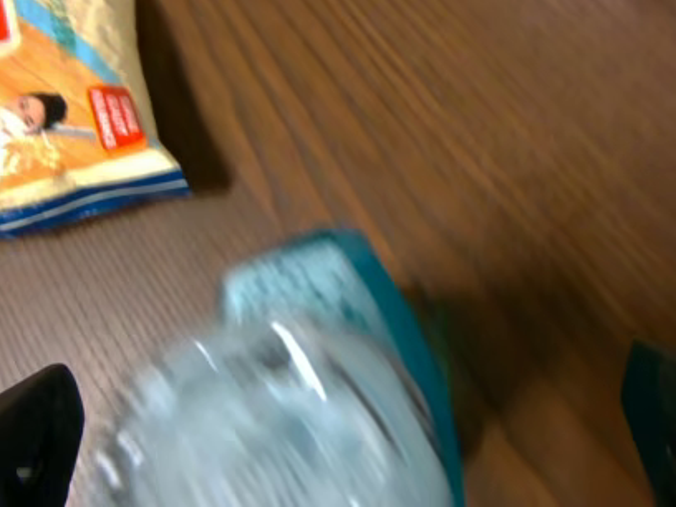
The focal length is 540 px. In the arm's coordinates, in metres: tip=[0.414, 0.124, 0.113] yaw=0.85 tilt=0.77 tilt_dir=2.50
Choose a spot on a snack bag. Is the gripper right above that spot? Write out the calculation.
Snack bag: pixel (15, 149)
Spot straight below the gripper: (361, 399)
Error right in the picture ≈ -0.128 m
Error up in the picture ≈ 0.088 m
Picture right, in the arm's axes = (cos(yaw), sin(yaw)) = (cos(0.85), sin(0.85)) = (0.660, 0.751)
Picture up, in the arm's axes = (-sin(yaw), cos(yaw)) = (-0.751, 0.660)
Move = error right · picture right + error up · picture up = -0.128 · (0.660, 0.751) + 0.088 · (-0.751, 0.660) = (-0.151, -0.038) m
Target = tip + move = (0.414, 0.124) + (-0.151, -0.038) = (0.263, 0.086) m
Distance to move = √((-0.151)² + (-0.038)²) = 0.156 m
Lined up (within 0.02 m)? 0.156 ≥ 0.02, so no
